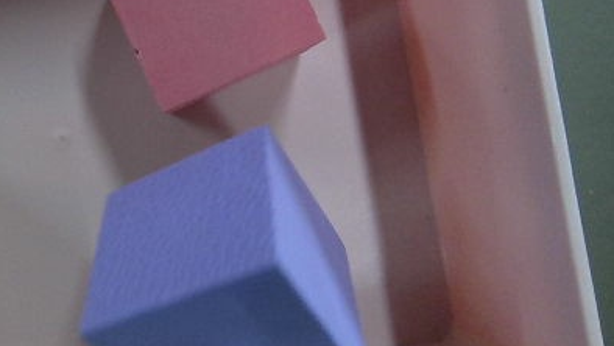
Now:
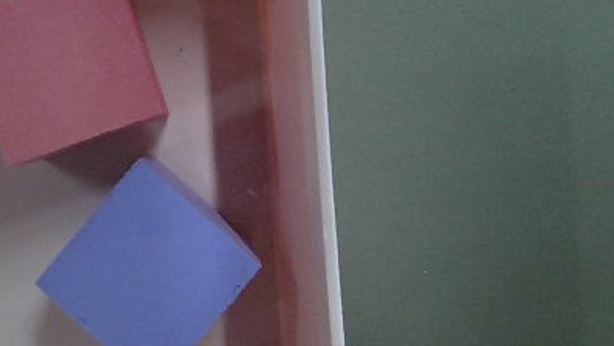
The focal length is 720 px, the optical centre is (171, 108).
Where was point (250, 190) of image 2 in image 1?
[396, 125]
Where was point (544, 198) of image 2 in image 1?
out of view
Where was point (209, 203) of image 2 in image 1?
[354, 142]
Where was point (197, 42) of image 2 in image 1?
out of view
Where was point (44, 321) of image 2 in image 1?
hidden
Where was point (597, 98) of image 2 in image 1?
out of view
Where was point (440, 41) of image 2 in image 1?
out of view
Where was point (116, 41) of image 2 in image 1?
out of view
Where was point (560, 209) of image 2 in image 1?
out of view
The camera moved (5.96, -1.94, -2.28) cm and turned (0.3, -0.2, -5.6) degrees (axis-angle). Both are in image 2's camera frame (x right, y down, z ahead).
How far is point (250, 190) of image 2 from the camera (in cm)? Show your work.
Same point in image 1: (396, 125)
Lens distortion: small
Without the rotation = (396, 125) rotated by (-0.3, 0.2, 5.6) degrees = (396, 151)
Disparity in x = 396 − 250 = 146 px
Pixels from centre = 396 − 171 = 225 px
Depth = (focal length × move right − pixels from centre × move ahead) ÷ disparity = (720 × 5.96 − 225 × (-2.28)) ÷ 146 = (4291.2 − (-513)) ÷ 146 = 4804.2 ÷ 146 = 32.9 cm
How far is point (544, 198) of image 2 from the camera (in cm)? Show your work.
Same point in image 1: out of view, so can't triangulate
Depth ≈ 32.4 cm
